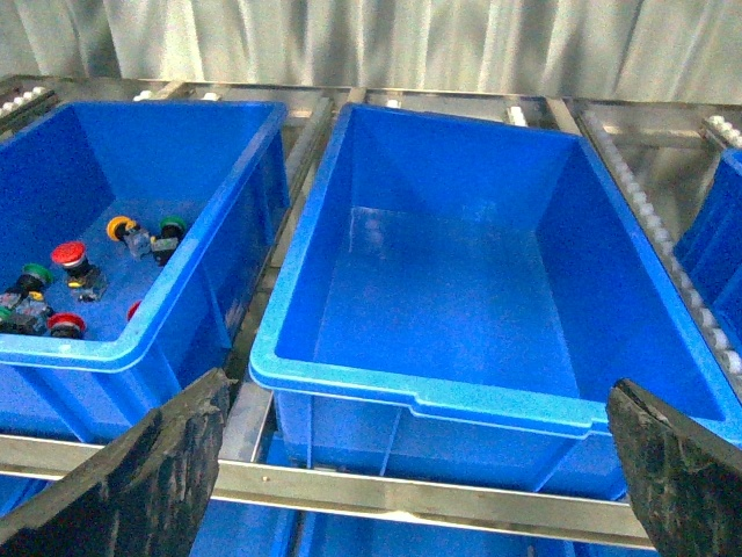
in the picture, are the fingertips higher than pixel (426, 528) yes
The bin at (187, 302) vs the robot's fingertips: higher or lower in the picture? higher
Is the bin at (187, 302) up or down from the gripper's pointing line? down
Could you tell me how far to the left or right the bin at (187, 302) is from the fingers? 6.7 in left
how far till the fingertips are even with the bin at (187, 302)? 10.6 in
